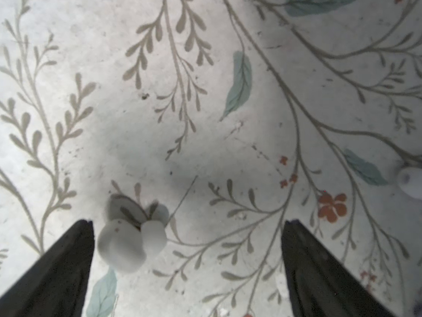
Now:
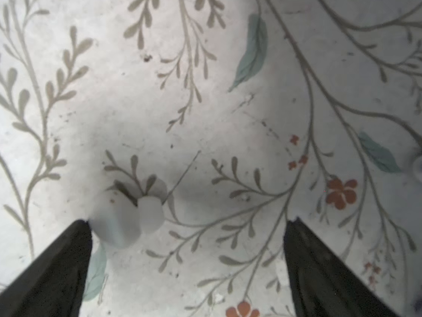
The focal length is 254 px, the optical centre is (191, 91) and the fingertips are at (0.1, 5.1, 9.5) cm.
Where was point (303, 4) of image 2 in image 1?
[282, 39]
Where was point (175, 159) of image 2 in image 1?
[175, 184]
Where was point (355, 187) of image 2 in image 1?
[345, 200]
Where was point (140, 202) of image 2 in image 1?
[144, 226]
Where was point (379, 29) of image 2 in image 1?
[353, 56]
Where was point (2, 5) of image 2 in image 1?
[16, 60]
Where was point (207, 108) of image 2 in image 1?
[201, 137]
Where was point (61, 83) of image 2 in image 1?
[69, 123]
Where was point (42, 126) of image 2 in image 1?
[53, 162]
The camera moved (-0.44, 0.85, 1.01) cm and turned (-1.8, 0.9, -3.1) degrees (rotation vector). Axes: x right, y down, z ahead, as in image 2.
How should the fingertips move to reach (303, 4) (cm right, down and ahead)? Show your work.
Match in image 1: (282, 39)
Lens distortion: small
With the camera's turn undone = (282, 39) rotated by (1.8, -0.9, 3.1) degrees = (281, 36)
Parallax in y = 36 - 4 = 32 px
Pixels from centre = 36 - 91 = -55 px
Depth = (focal length * move down - pixels from centre * move ahead) / parallax = (254 * 0.85 - (-55) * 1.01) / 32 = (215.9 - (-55.55)) / 32 = 271.45 / 32 = 8.5 cm
Right of the camera: about 3.8 cm
Down from the camera: about -2.7 cm
From the fingertips = (right, down, depth) - fingertips = (3.8, -2.7, 8.5) - (0.1, 5.1, 9.5) = (3.7, -7.8, -1.0) cm
Is that point where the fingertips would close? no
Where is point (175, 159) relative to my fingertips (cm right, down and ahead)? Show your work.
Match in image 1: (175, 184)
Lens distortion: small, but non-square pixels can throw off triangulation
Estimated depth: about 9.9 cm
Right of the camera = (x - centre x) * depth / focal length = (175 - 191) * 9.9 / 254 = -0.6 cm
Down from the camera = (y - centre y) * depth / focal length = (159 - 91) * 9.9 / 254 = 2.7 cm
From the fingertips = (right, down, depth) - fingertips = (-0.6, 2.7, 9.9) - (0.1, 5.1, 9.5) = (-0.7, -2.4, 0.4) cm
Is that point where the fingertips would close? no
